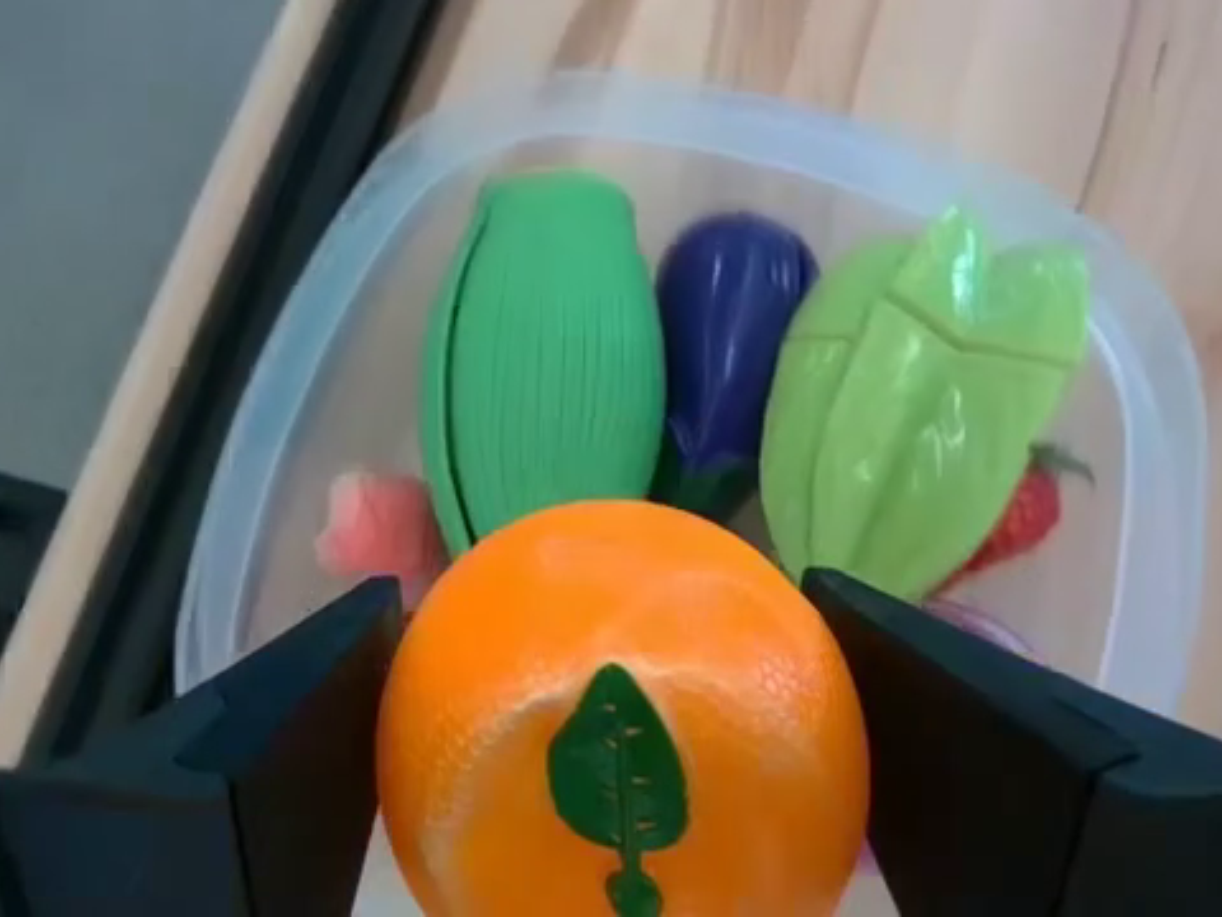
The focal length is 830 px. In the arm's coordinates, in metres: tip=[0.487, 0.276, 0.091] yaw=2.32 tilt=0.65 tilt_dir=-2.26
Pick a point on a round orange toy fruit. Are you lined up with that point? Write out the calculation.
Round orange toy fruit: pixel (625, 773)
Going straight down, the gripper lands at: (598, 611)
Offset right in the picture ≈ 0.003 m
Offset up in the picture ≈ -0.018 m
Picture right, in the arm's axes = (cos(yaw), sin(yaw)) = (cos(2.32), sin(2.32)) = (-0.681, 0.732)
Picture up, in the arm's axes = (-sin(yaw), cos(yaw)) = (-0.732, -0.681)
Move = offset right * picture right + offset up * picture up = 0.003 * (-0.681, 0.732) + (-0.018) * (-0.732, -0.681) = (0.011, 0.014) m
Goal = tip + move = (0.487, 0.276) + (0.011, 0.014) = (0.498, 0.290) m
Length of the move = sqrt(0.011^2 + 0.014^2) = 0.018 m
Lined up (within 0.02 m)? 0.018 < 0.02, so yes
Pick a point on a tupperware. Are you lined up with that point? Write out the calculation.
Tupperware: pixel (709, 151)
Going straight down, the gripper lands at: (598, 611)
Offset right in the picture ≈ 0.030 m
Offset up in the picture ≈ 0.125 m
Picture right, in the arm's axes = (cos(yaw), sin(yaw)) = (cos(2.32), sin(2.32)) = (-0.681, 0.732)
Picture up, in the arm's axes = (-sin(yaw), cos(yaw)) = (-0.732, -0.681)
Move = offset right * picture right + offset up * picture up = 0.030 * (-0.681, 0.732) + 0.125 * (-0.732, -0.681) = (-0.112, -0.063) m
Goal = tip + move = (0.487, 0.276) + (-0.112, -0.063) = (0.375, 0.213) m
Length of the move = sqrt((-0.112)^2 + (-0.063)^2) = 0.129 m
Lined up (within 0.02 m)? 0.129 >= 0.02, so no
